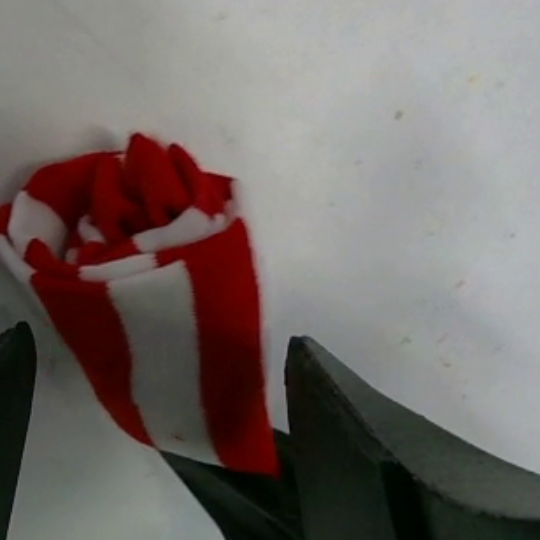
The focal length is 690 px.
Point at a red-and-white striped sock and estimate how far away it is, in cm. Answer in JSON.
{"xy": [155, 314], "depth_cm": 14.0}
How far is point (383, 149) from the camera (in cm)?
23.5
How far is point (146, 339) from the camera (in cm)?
14.6
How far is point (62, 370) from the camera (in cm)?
18.3
